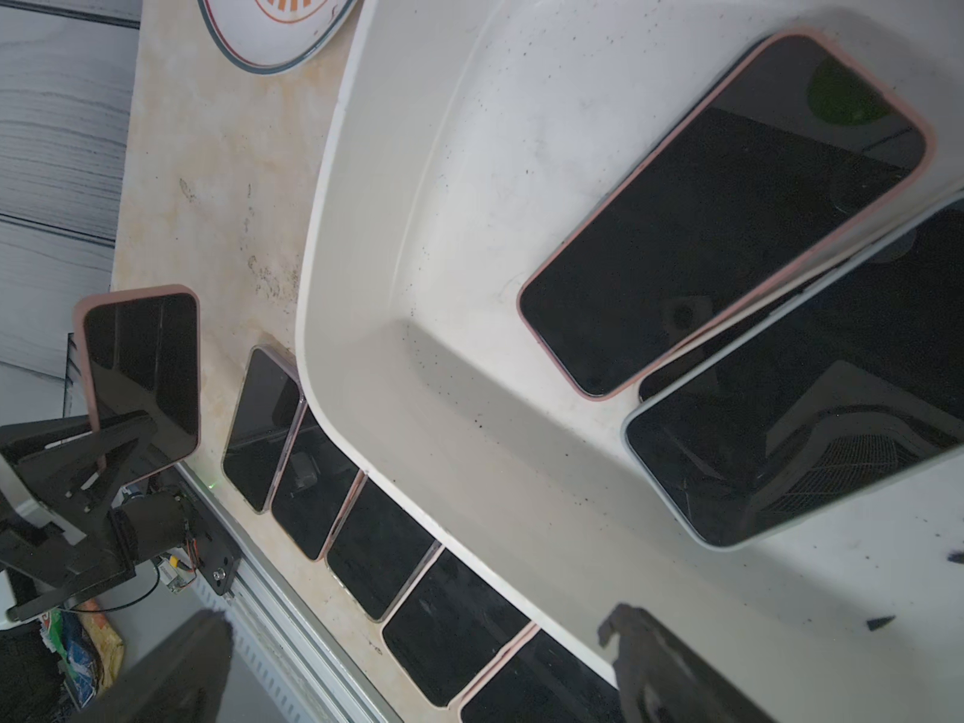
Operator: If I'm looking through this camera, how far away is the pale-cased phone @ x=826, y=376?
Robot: 164 millimeters
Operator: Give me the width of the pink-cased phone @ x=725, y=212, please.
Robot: 76 millimeters
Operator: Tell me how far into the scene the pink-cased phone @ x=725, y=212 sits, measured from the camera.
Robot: 172 millimeters
